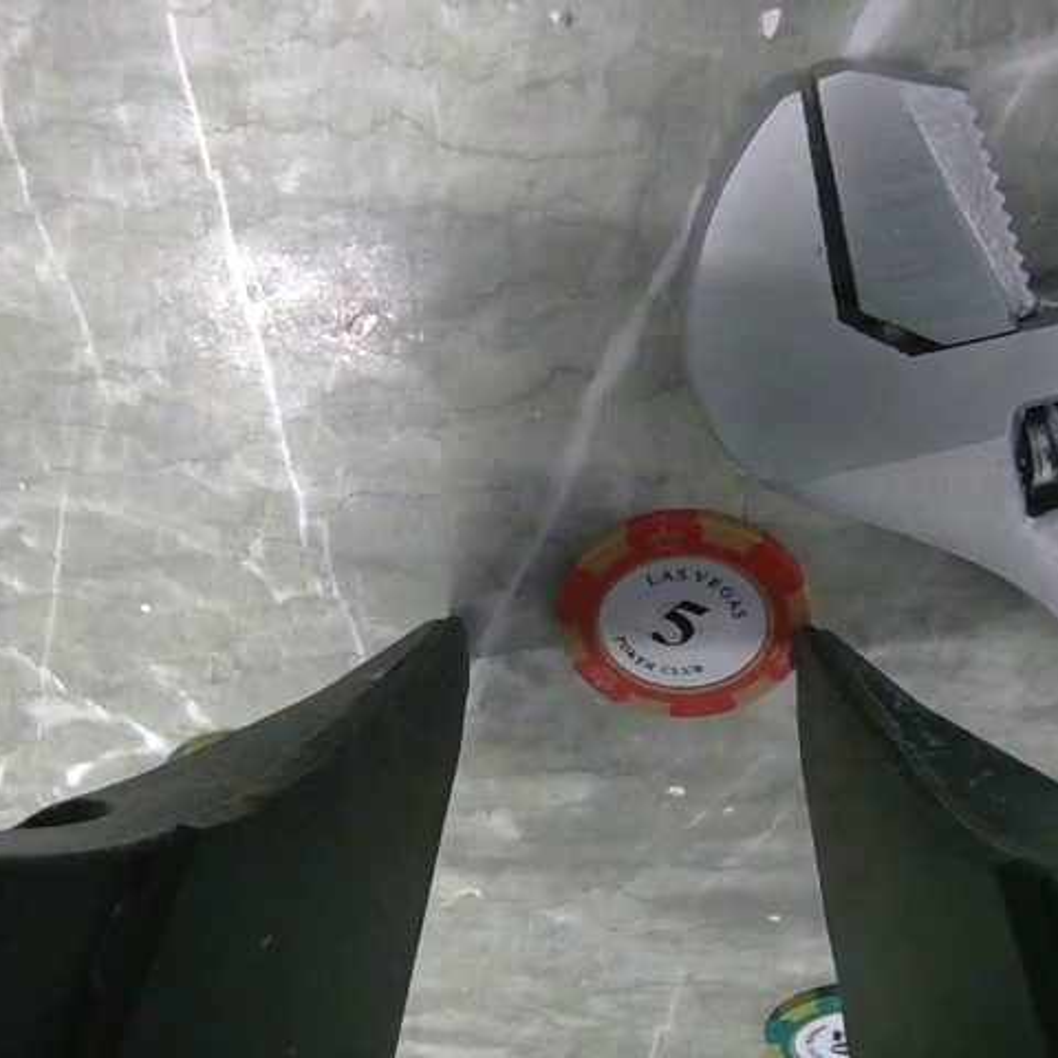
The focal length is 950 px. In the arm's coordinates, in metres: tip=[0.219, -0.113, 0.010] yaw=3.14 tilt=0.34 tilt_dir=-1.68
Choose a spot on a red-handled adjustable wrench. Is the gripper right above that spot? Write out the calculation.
Red-handled adjustable wrench: pixel (990, 408)
Spot straight below the gripper: (628, 635)
Offset right in the picture: about 0.044 m
Offset up in the picture: about 0.046 m
Picture right, in the arm's axes = (cos(yaw), sin(yaw)) = (cos(3.14), sin(3.14)) = (-1.000, 0.002)
Picture up, in the arm's axes = (-sin(yaw), cos(yaw)) = (-0.002, -1.000)
Move = offset right * picture right + offset up * picture up = 0.044 * (-1.000, 0.002) + 0.046 * (-0.002, -1.000) = (-0.044, -0.046) m
Target = tip + move = (0.219, -0.113) + (-0.044, -0.046) = (0.175, -0.159) m
Length of the move = sqrt((-0.044)^2 + (-0.046)^2) = 0.064 m
Lined up (within 0.02 m)? 0.064 >= 0.02, so no
